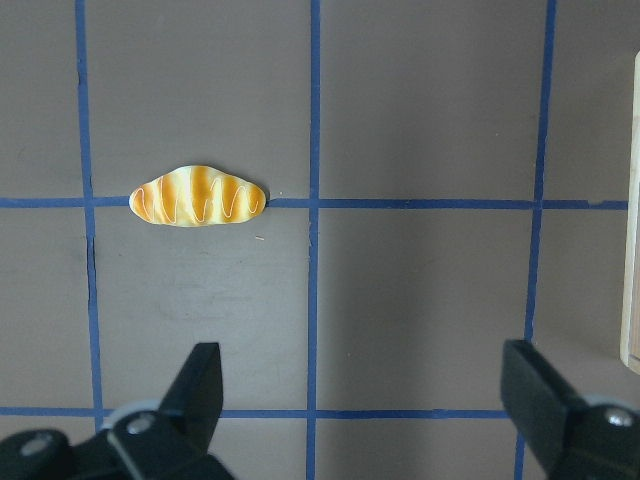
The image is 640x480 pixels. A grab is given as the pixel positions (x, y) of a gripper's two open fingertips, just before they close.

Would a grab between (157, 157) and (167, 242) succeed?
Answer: Yes

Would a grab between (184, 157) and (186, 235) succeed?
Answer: Yes

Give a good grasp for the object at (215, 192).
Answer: [[199, 156], [203, 235]]

